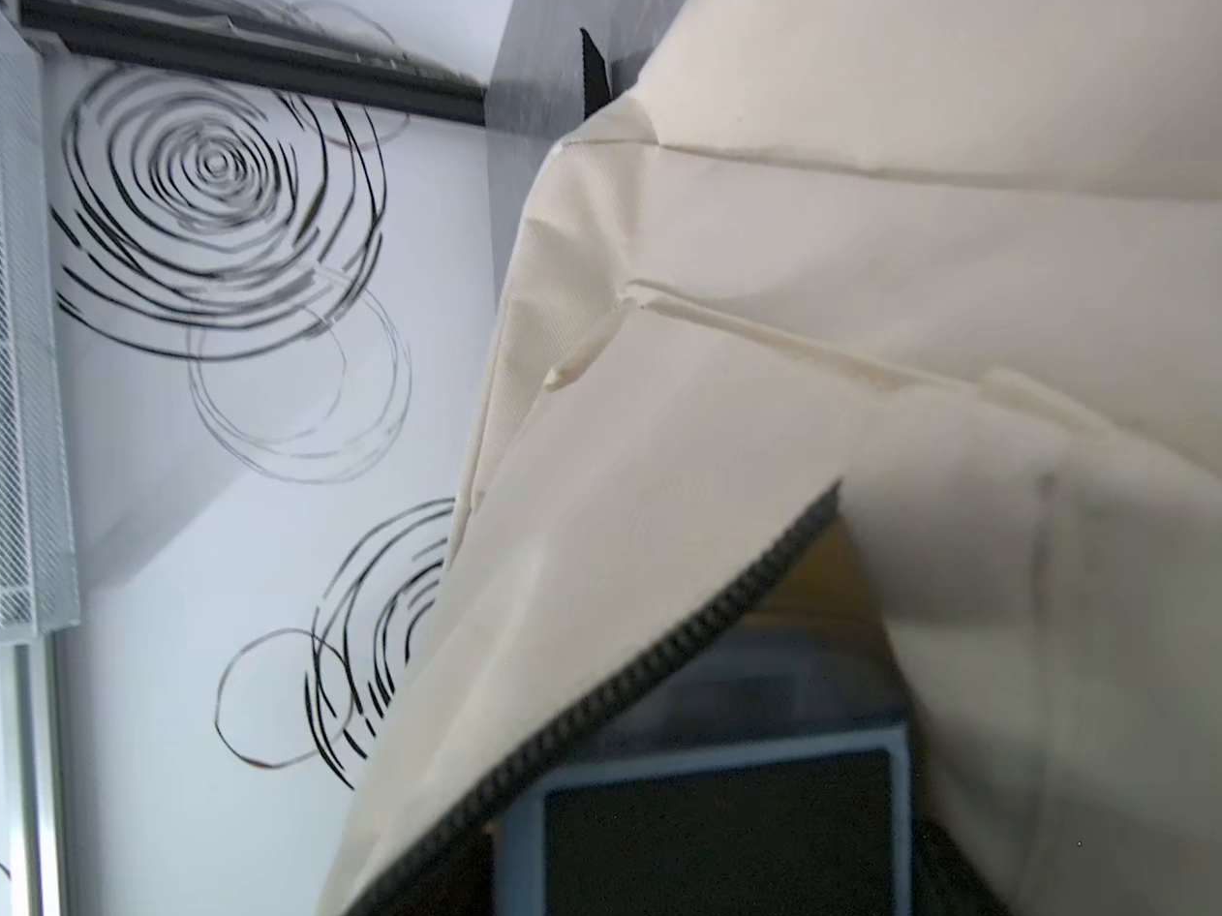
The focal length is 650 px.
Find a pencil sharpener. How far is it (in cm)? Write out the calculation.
Pixel: (520, 868)
Opposite edges: (494, 851), (911, 851)
Size in pixels = 911 - 494 = 417 px
True size: about 4.5 cm
Depth = focal length * true size / size in pixels = 650 * 4.5 / 417 = 7.0 cm
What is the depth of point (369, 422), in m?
0.665
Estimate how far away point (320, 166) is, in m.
0.649
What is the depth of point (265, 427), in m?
0.627
